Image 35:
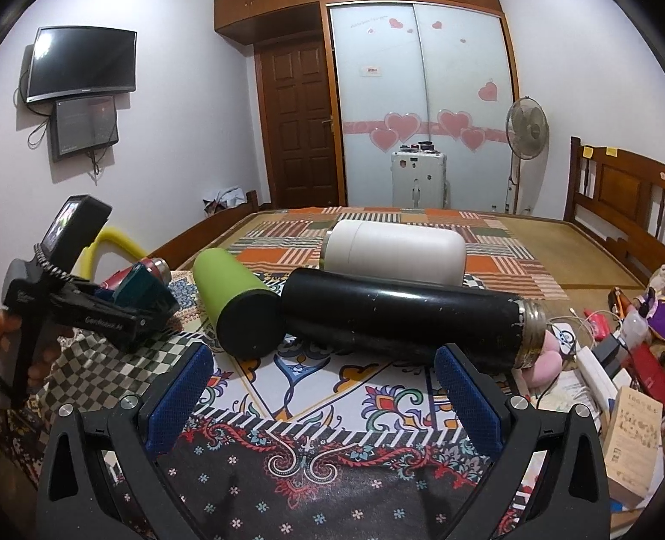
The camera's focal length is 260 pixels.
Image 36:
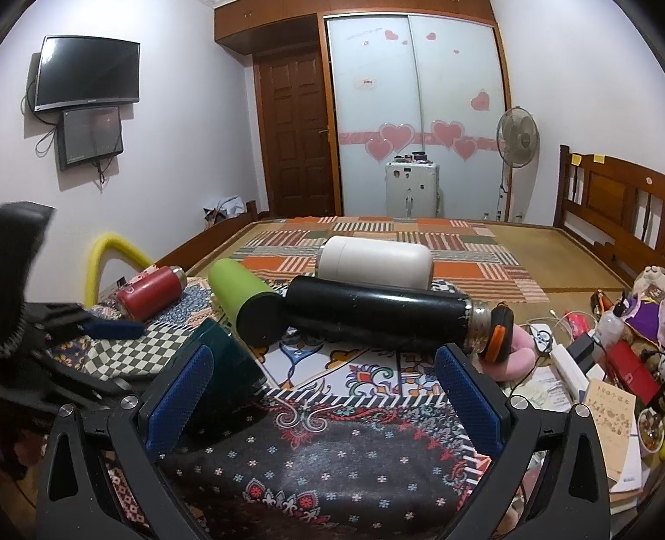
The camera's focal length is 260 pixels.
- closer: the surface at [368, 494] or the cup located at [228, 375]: The surface at [368, 494].
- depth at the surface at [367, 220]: 1.35 meters.
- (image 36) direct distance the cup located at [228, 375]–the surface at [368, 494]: 0.13 meters.
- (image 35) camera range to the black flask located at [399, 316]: 0.17 meters.
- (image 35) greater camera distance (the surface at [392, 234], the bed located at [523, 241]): The bed located at [523, 241].
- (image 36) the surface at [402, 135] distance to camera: 1.88 meters.
